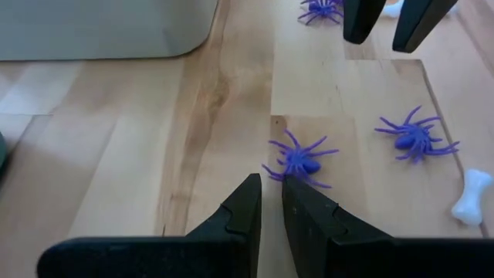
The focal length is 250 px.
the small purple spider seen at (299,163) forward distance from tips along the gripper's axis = 11mm.
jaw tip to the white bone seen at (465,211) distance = 78mm.
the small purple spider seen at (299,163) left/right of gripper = Right.
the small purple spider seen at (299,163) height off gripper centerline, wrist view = 5mm up.
